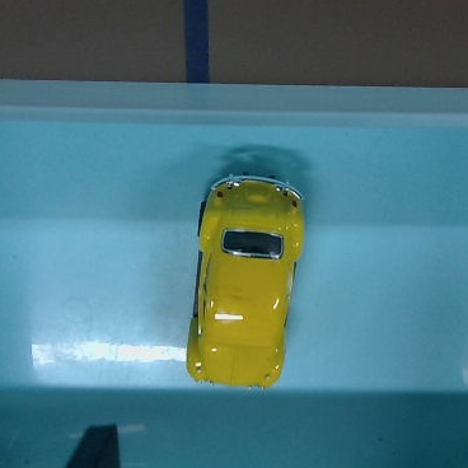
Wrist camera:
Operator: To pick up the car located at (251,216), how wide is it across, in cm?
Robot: 4.4 cm
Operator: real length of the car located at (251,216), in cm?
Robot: 10.1 cm
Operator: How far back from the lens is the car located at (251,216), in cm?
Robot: 25.0 cm
